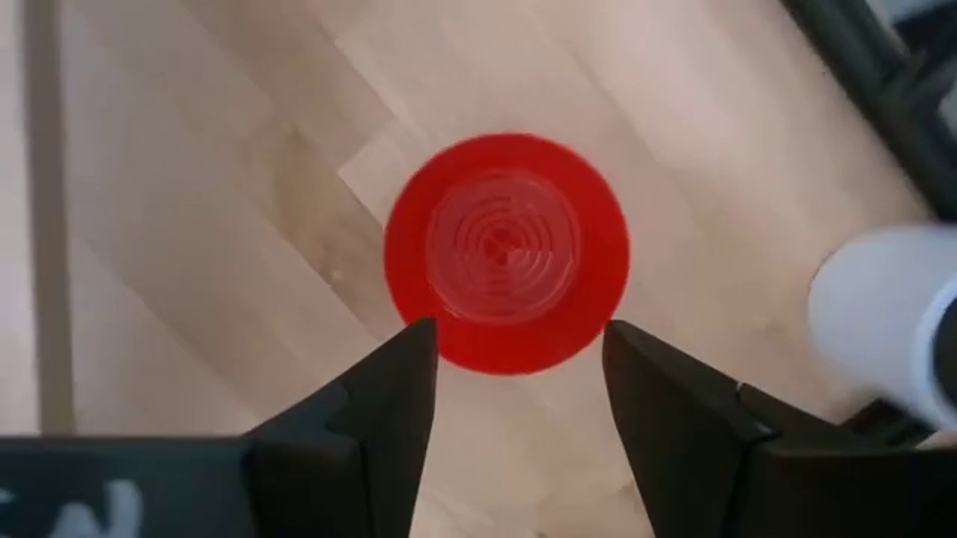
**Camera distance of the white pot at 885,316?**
25 centimeters.

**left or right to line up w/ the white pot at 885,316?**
Right.

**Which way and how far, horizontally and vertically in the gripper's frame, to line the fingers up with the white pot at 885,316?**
Right by 20 centimeters and down by 5 centimeters.

